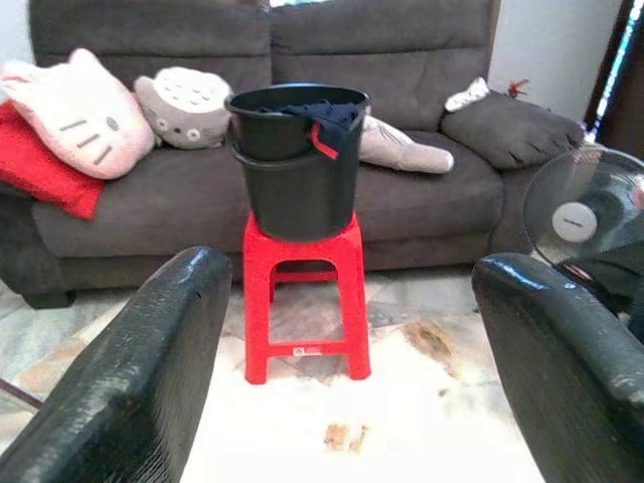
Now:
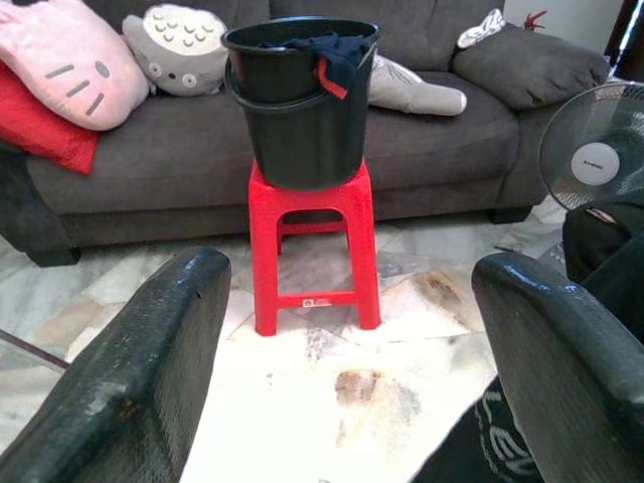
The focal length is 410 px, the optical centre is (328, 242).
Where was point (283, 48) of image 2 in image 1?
[279, 114]
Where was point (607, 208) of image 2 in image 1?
[584, 266]
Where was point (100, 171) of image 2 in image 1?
[102, 217]
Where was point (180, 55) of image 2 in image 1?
[186, 112]
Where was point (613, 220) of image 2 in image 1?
[590, 277]
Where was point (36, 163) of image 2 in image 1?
[42, 208]
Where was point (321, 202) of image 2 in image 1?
[313, 253]
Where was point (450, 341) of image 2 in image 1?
[440, 394]
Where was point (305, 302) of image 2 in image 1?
[296, 350]
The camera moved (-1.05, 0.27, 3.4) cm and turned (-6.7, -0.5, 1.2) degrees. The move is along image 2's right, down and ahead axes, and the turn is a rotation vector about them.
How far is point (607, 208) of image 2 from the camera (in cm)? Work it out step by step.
In image 1: (584, 266)
Lens distortion: small
Corrected for the turn = (584, 266) rotated by (6.7, 0.5, -1.2) degrees = (589, 213)
Parallax in x = 589 - 607 = -18 px
Pixels from centre = 589 - 328 = 261 px
Depth = (focal length × move right - pixels from centre × move ahead) / parallax = (410 × (-1.05) - 261 × 3.4) / (-18) = (-430.5 - 887.4) / (-18) = -1317.9 / (-18) = 73.2 cm
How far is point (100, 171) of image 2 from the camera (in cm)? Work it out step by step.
In image 1: (102, 217)
Lens distortion: small
Corrected for the turn = (102, 217) rotated by (6.7, 0.5, -1.2) degrees = (103, 173)
Parallax in x = 103 - 100 = 3 px, too small to triangulate
Depth ≈ 105.5 cm
